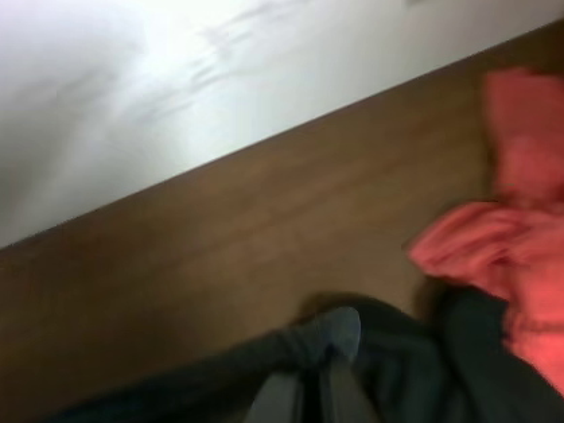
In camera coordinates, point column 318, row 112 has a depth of 21.5 inches.
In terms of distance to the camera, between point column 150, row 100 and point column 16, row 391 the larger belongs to point column 16, row 391.
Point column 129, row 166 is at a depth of 20.4 inches.
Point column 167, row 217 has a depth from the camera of 21.6 inches.
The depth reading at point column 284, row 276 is 19.3 inches.
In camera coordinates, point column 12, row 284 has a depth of 22.1 inches.
